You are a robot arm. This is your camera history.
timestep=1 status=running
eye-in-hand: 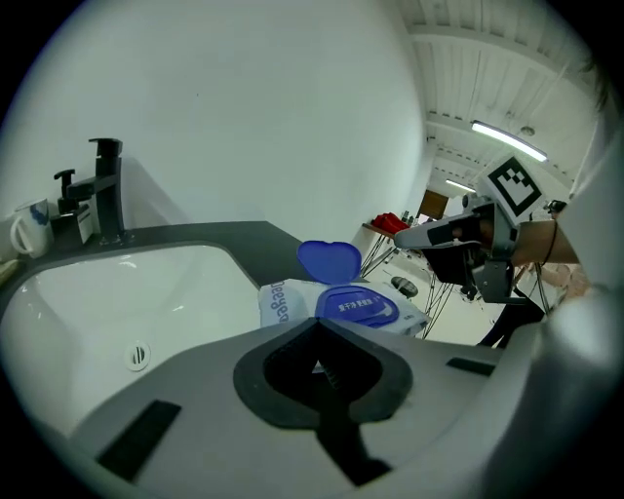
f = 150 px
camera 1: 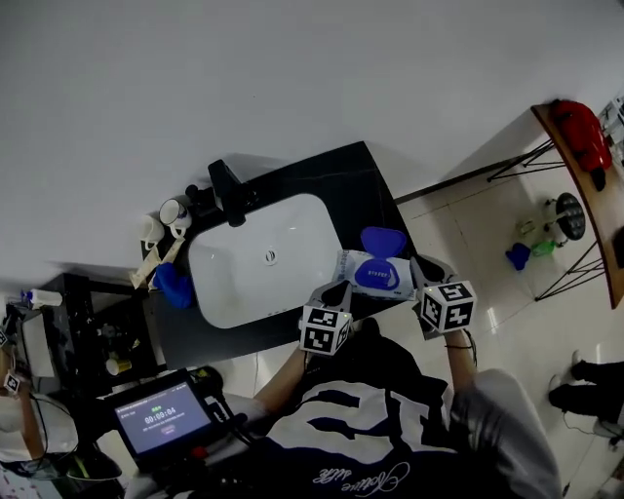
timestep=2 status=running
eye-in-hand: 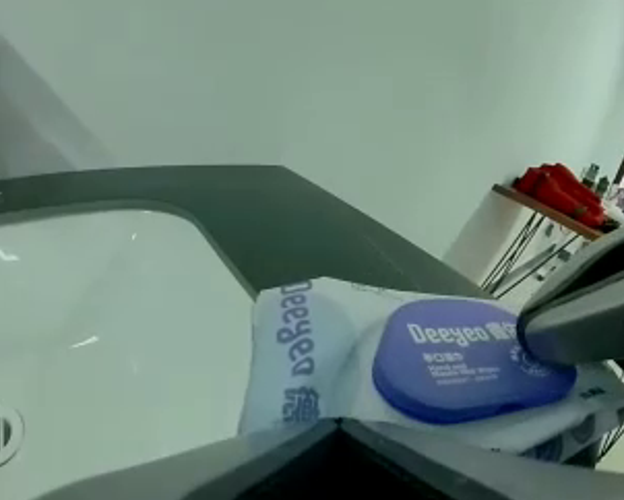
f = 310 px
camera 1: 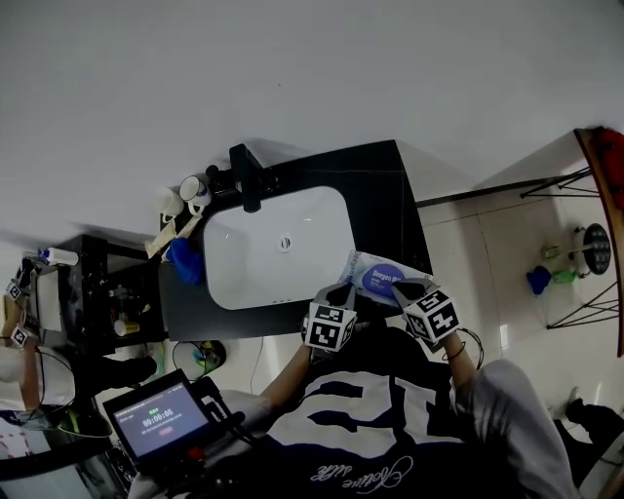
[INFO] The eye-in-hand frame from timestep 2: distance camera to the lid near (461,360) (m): 0.125
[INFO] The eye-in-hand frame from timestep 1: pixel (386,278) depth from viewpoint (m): 2.280
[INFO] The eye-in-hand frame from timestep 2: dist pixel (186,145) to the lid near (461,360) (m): 0.388
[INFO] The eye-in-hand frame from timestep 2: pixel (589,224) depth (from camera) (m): 0.885
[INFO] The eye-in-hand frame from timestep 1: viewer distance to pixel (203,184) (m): 0.289
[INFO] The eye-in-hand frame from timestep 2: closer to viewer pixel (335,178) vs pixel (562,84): pixel (335,178)
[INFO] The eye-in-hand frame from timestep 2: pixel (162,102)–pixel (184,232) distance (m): 0.187
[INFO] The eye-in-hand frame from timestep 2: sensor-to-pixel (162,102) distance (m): 0.336
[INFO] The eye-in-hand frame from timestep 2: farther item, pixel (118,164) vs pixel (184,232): pixel (118,164)
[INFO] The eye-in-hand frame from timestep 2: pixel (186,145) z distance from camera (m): 0.381
